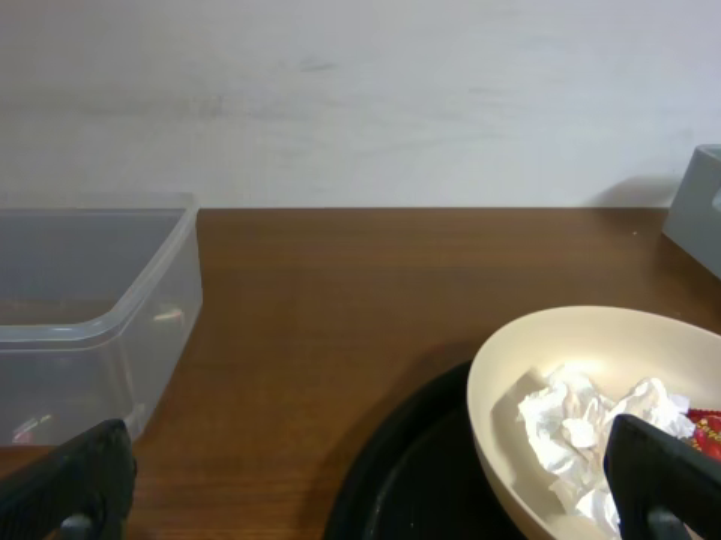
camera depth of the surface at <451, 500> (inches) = 10.5
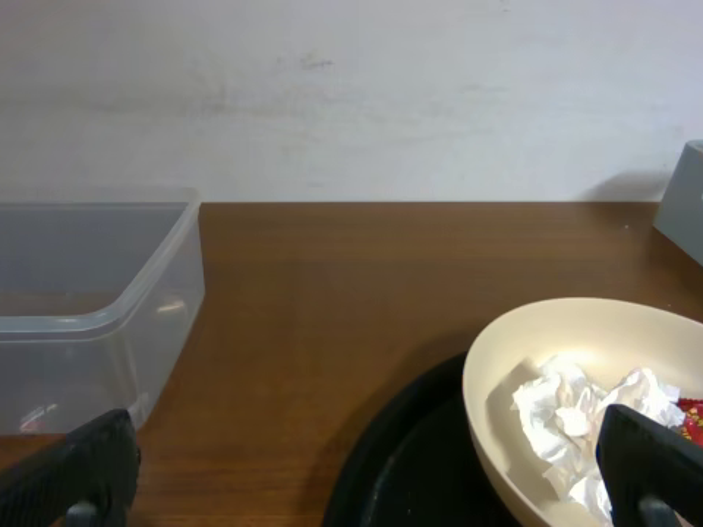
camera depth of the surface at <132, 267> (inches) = 17.0
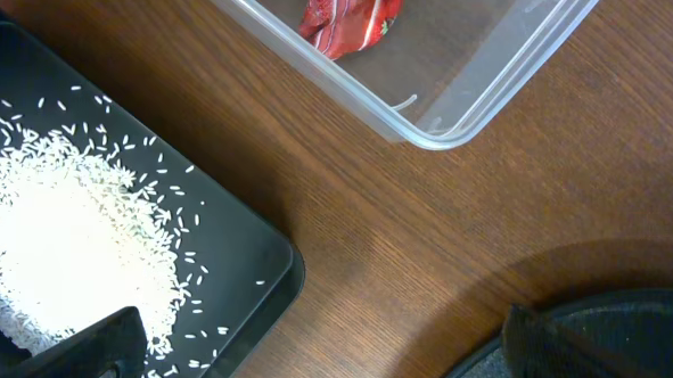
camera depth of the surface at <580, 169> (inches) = 10.0
